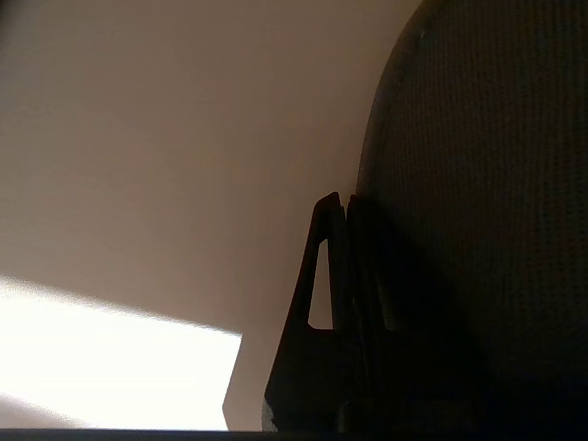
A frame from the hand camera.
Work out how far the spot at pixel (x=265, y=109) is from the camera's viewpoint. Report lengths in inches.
4.4
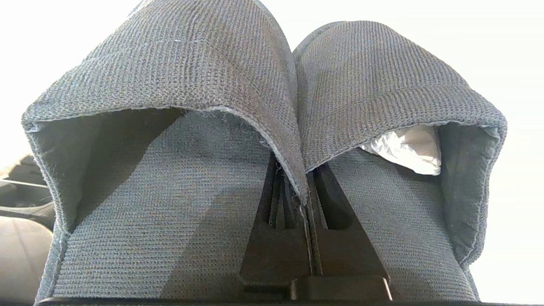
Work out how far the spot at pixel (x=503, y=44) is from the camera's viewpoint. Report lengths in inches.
18.0
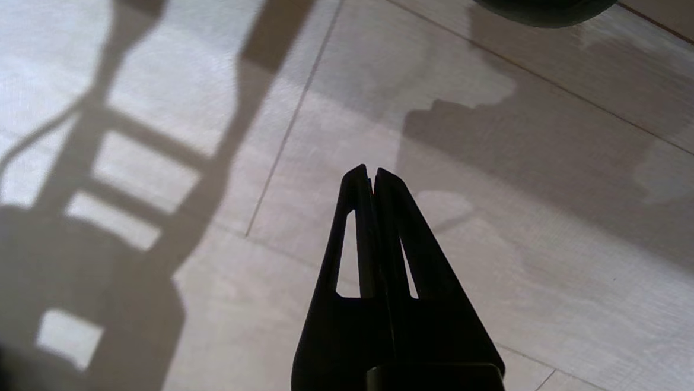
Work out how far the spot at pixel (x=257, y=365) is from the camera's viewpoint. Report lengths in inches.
13.2
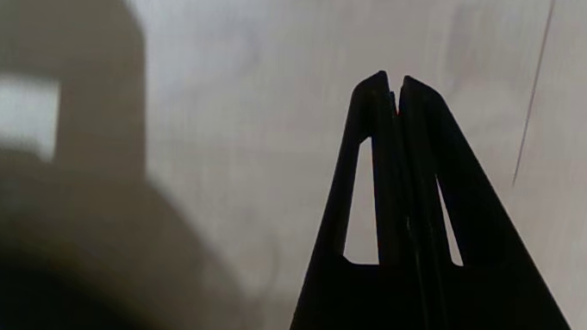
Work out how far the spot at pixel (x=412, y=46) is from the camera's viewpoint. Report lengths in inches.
16.1
